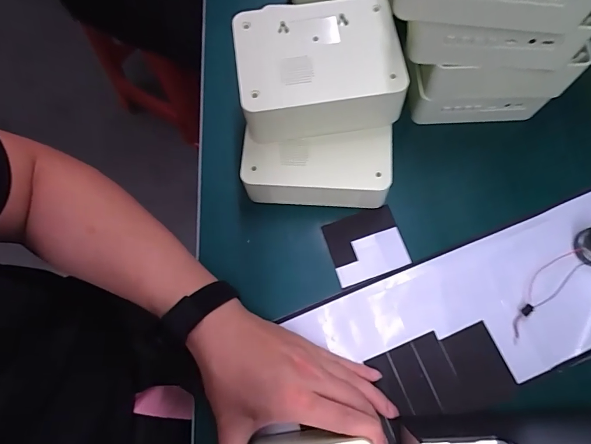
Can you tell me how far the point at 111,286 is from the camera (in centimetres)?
34.9

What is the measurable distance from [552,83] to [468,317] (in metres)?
0.232

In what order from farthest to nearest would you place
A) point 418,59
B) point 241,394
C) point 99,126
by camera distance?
point 99,126 → point 418,59 → point 241,394

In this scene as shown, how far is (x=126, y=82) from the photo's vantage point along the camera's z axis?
3.711 feet

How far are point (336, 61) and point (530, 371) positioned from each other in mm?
325

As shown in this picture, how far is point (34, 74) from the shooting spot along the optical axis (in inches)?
46.18

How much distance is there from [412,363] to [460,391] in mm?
46

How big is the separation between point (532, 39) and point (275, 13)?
0.217 m

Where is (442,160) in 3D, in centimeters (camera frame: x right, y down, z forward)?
(19.7, -8.2, 50.2)

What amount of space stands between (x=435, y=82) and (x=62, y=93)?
122.7 cm

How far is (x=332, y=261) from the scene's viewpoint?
0.383 m

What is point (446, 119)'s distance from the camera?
0.410 meters

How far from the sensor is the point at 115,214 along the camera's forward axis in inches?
13.34

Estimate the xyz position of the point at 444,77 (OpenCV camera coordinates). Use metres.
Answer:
(0.139, -0.134, 0.345)

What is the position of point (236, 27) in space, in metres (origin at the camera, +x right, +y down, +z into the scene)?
(-0.051, -0.170, 0.333)

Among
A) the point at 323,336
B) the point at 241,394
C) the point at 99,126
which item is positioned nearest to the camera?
the point at 241,394

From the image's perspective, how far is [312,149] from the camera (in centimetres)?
36.2

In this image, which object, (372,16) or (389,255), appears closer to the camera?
(372,16)

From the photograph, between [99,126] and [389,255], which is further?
[99,126]

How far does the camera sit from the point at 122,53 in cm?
104.0

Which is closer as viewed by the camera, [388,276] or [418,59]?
[418,59]

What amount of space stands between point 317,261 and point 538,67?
10.46 inches

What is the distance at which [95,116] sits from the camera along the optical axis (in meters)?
1.244
